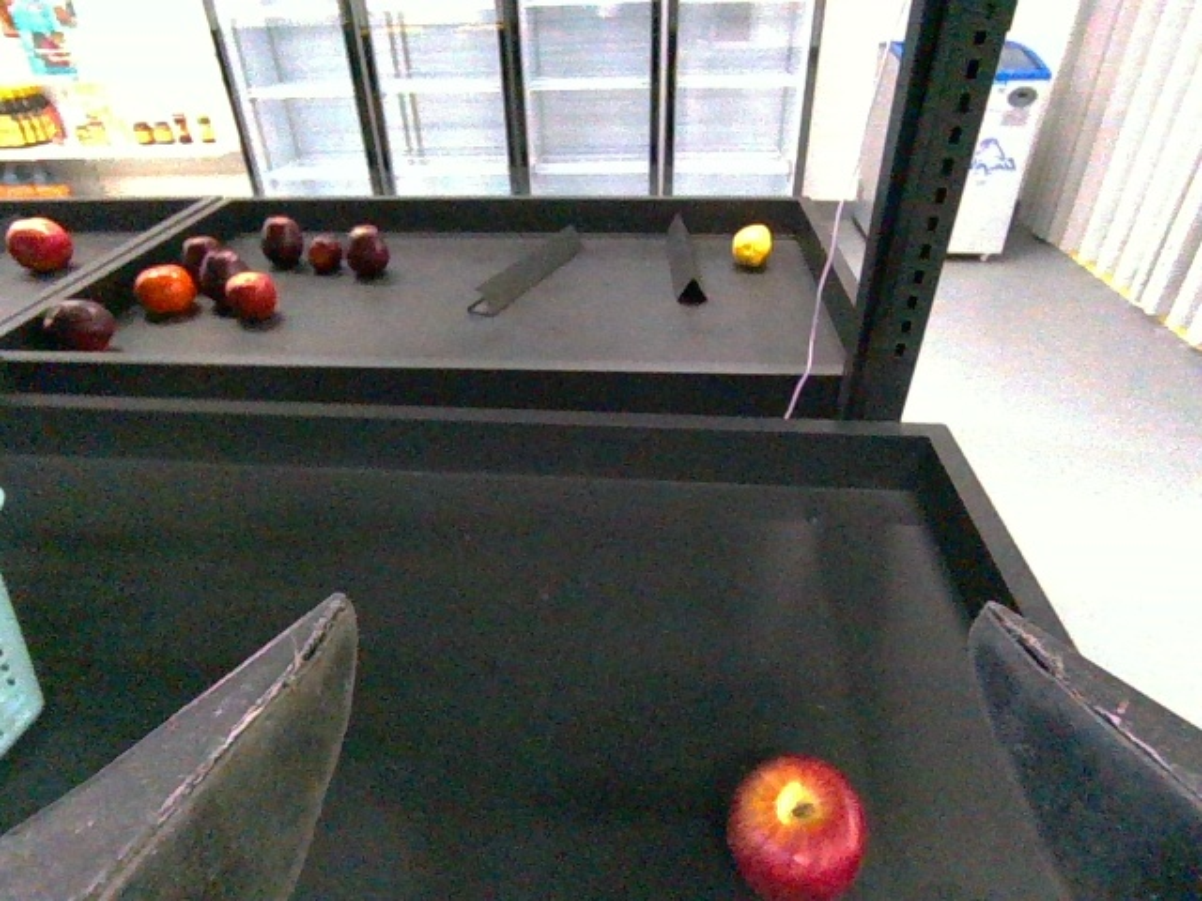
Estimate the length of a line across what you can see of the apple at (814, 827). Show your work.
Real size ≈ 7.8 cm
Opposite edges: (727, 827), (866, 827)
Apparent size = 866 - 727 = 139 px
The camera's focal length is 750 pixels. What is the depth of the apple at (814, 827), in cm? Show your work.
Distance from the camera = focal length × real size / apparent size = 750 × 7.8 / 139 = 42.1 cm
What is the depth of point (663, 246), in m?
1.454
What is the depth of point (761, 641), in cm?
62.2
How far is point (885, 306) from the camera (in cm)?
73.0
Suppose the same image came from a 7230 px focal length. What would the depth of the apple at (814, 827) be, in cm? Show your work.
Distance from the camera = focal length × real size / apparent size = 7230 × 7.8 / 139 = 405.7 cm
